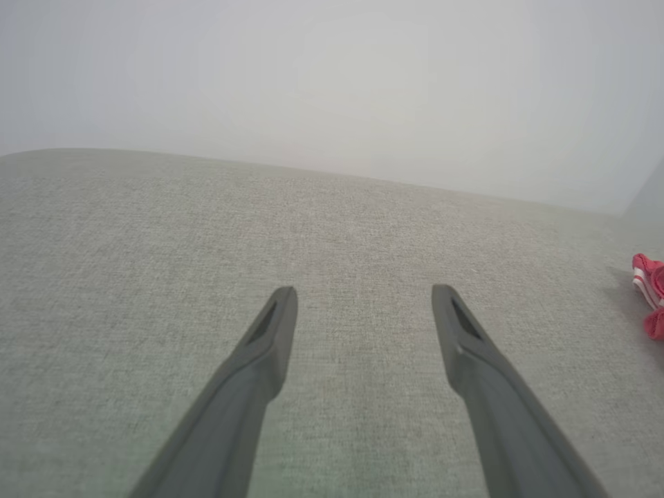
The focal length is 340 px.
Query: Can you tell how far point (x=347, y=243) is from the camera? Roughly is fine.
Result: It's roughly 25 cm from the lens.
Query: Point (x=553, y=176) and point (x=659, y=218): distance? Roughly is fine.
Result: The distance is about 30 cm.
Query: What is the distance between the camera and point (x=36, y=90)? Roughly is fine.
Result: About 51 cm.
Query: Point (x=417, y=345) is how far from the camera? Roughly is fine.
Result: 18 cm, roughly.
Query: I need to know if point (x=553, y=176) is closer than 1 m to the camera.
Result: Yes
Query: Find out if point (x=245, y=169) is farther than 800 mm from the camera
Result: No
